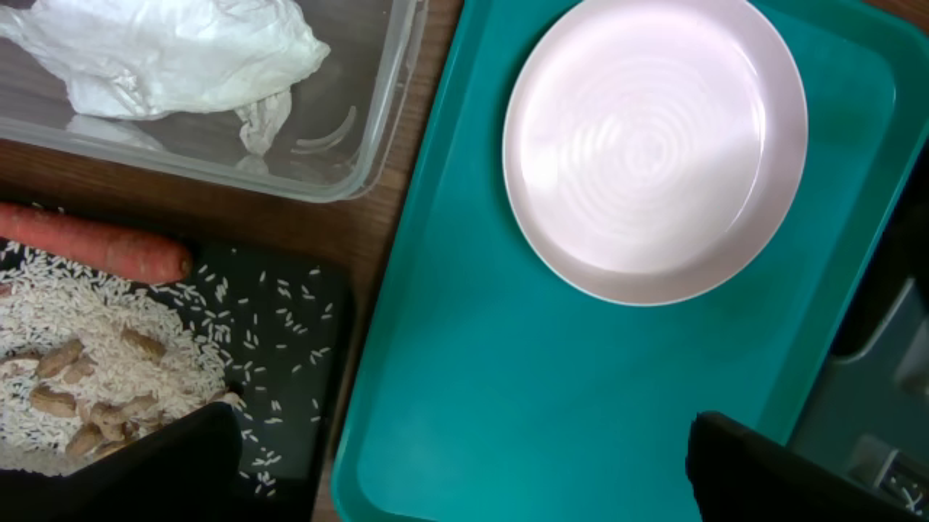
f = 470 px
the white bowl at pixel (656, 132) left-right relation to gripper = right
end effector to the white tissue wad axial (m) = 0.167
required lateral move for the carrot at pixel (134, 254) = left
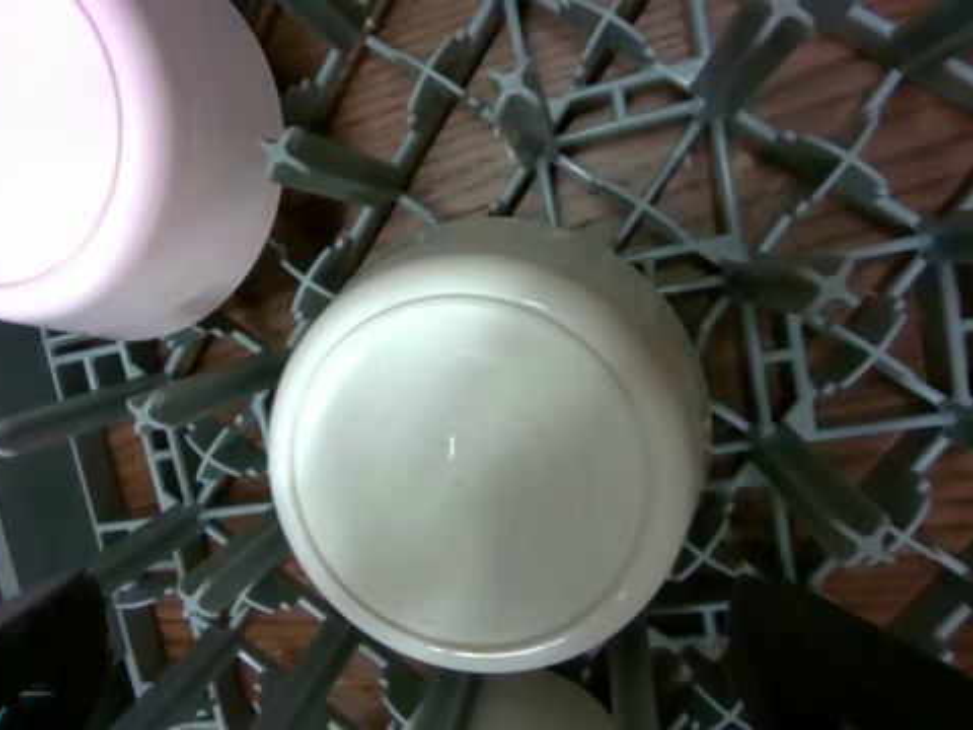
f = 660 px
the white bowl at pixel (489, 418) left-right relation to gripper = right
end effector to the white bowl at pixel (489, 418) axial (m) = 0.051
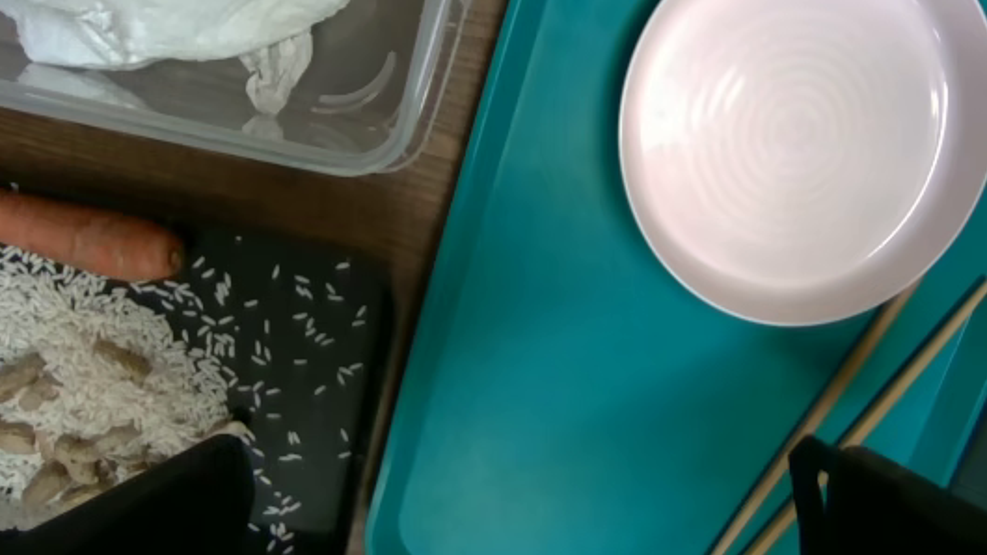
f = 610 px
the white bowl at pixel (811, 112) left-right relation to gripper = right
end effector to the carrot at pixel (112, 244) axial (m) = 0.149
